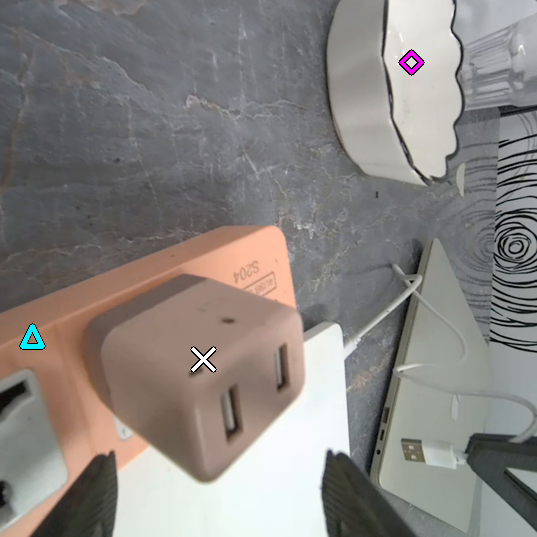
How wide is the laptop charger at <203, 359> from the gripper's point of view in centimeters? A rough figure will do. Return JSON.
{"estimate_cm": 5}
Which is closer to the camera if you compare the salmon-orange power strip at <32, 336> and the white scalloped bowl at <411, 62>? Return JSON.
{"estimate": "salmon-orange power strip"}
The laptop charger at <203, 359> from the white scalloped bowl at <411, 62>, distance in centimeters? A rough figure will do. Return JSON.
{"estimate_cm": 31}
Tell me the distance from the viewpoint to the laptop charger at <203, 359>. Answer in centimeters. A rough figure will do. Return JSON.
{"estimate_cm": 8}
